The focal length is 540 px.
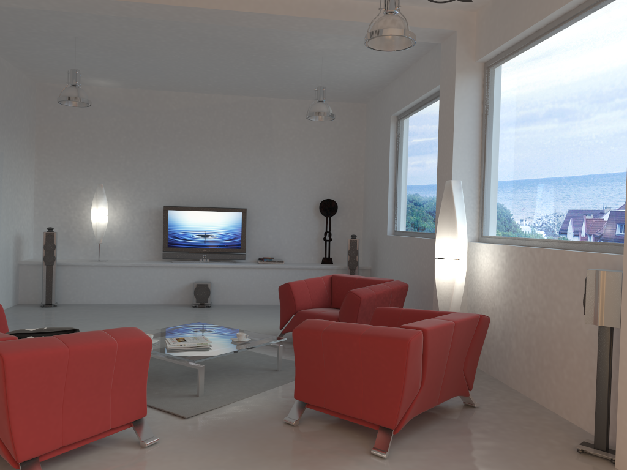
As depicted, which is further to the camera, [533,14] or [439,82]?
[439,82]

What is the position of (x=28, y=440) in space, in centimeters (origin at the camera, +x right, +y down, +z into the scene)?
(-140, 101, 267)

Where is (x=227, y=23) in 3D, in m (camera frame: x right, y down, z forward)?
(-0.85, -2.09, 5.37)

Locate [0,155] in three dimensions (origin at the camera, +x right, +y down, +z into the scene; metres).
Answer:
(-4.31, -1.10, 7.48)

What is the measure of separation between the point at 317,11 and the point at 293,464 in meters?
4.03

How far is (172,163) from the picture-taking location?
30.0ft

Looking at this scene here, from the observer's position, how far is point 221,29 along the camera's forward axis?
240 inches

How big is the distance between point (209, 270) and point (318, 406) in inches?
214

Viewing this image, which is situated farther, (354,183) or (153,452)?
(354,183)

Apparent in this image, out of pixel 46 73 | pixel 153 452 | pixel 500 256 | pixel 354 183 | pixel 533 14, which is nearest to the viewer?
pixel 153 452

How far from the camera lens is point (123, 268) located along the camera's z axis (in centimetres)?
850

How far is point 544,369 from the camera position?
4.13m

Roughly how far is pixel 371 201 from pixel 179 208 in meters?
3.21

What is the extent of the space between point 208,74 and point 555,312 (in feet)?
19.6

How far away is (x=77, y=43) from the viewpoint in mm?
6753

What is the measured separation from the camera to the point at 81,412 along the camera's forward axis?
293cm

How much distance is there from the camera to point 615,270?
10.6 ft

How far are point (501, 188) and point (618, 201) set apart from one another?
1551 mm

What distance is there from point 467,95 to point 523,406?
3.00 meters

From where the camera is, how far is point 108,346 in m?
3.01

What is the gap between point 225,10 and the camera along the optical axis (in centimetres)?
505

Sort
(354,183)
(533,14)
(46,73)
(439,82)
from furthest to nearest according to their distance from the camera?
(354,183) → (46,73) → (439,82) → (533,14)
